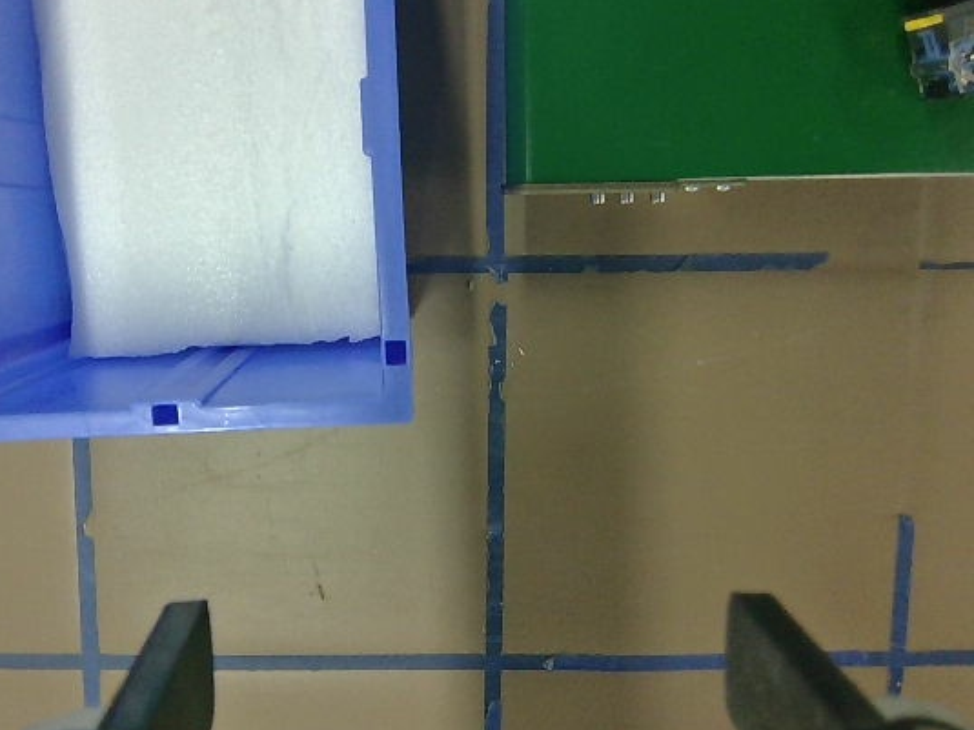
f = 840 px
Work out where to send the fingers, relative to themselves, to reach the blue bin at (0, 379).
Answer:
Left: 19.3 cm, up: 0.3 cm, forward: 22.1 cm
